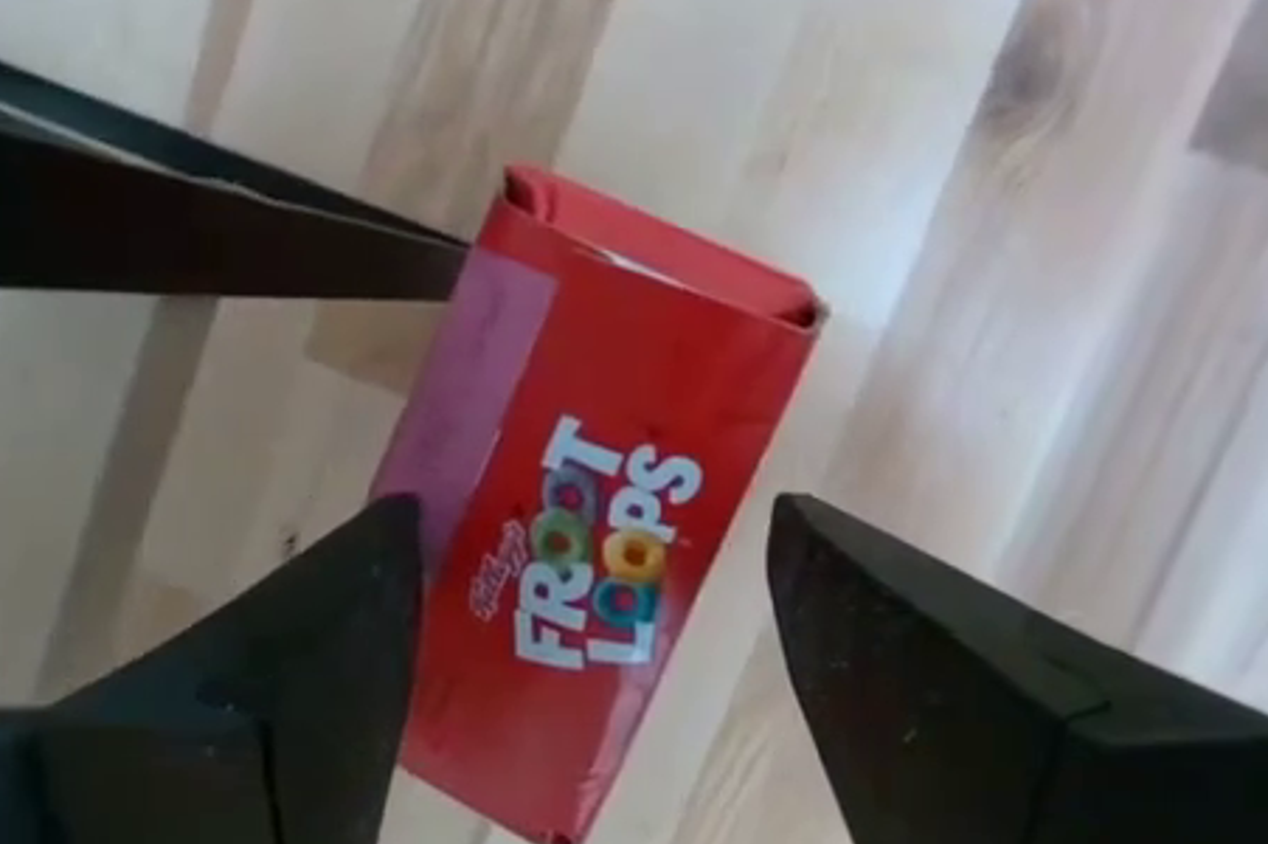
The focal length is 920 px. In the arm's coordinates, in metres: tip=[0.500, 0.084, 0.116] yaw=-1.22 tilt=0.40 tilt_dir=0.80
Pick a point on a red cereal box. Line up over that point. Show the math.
Red cereal box: pixel (605, 583)
Spot straight below the gripper: (600, 533)
Offset right in the picture ≈ 0.001 m
Offset up in the picture ≈ -0.005 m
Picture right, in the arm's axes = (cos(yaw), sin(yaw)) = (cos(-1.22), sin(-1.22)) = (0.344, -0.939)
Picture up, in the arm's axes = (-sin(yaw), cos(yaw)) = (0.939, 0.344)
Move = offset right × picture right + offset up × picture up = 0.001 × (0.344, -0.939) + (-0.005) × (0.939, 0.344) = (-0.004, -0.003) m
Goal = tip + move = (0.500, 0.084) + (-0.004, -0.003) = (0.496, 0.081) m
Distance to move = √((-0.004)² + (-0.003)²) = 0.005 m
Already lined up (within 0.02 m)? 0.005 < 0.02, so yes
